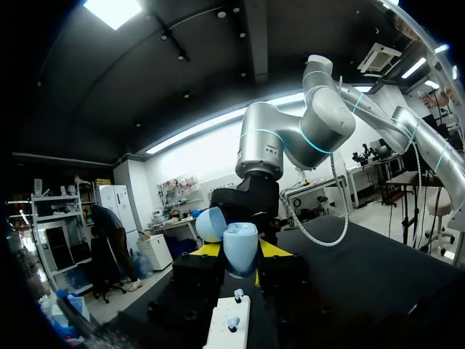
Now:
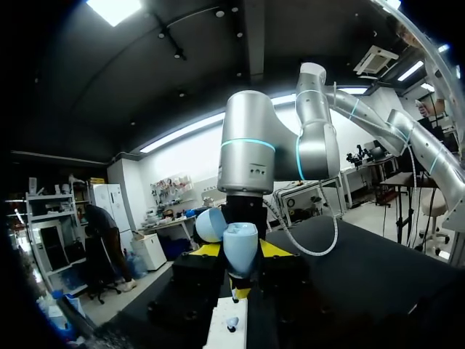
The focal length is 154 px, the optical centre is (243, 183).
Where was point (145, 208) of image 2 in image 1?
[152, 208]
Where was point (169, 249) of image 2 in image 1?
[175, 249]
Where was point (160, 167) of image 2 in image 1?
[166, 168]
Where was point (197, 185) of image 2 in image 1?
[203, 186]
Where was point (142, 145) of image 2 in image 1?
[148, 146]
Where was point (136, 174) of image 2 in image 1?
[142, 175]
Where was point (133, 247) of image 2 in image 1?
[139, 247]
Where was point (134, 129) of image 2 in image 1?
[139, 131]
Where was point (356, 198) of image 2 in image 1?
[362, 197]
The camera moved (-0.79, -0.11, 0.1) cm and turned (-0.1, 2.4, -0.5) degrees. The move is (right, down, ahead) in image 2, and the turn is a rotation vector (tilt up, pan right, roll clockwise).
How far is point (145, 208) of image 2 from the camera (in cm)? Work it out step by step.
In image 1: (152, 208)
Lens distortion: too large to triangulate
Estimated depth: about 332.5 cm
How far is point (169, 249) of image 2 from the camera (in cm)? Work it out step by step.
In image 1: (175, 249)
Lens distortion: too large to triangulate
Estimated depth: about 255.2 cm
